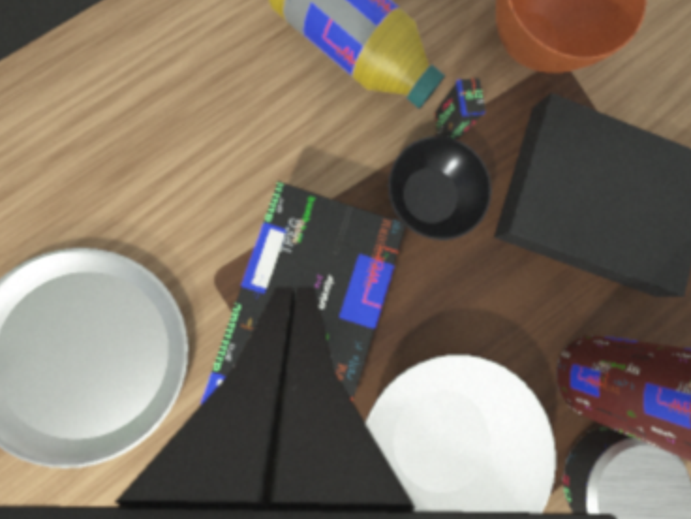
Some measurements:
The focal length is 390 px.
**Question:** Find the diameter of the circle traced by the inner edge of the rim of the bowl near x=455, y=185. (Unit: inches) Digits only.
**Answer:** 3.1

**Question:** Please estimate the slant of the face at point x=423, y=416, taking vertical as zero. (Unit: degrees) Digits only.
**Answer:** 90

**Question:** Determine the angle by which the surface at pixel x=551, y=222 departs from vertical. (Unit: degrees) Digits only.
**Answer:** 90

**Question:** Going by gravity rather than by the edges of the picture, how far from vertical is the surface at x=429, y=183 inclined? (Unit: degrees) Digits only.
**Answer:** 90

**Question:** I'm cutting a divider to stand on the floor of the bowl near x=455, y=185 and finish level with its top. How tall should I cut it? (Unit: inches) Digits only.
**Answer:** 0.9

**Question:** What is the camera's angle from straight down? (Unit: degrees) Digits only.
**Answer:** 8

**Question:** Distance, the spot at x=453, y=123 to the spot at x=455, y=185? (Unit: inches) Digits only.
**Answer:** 2.0

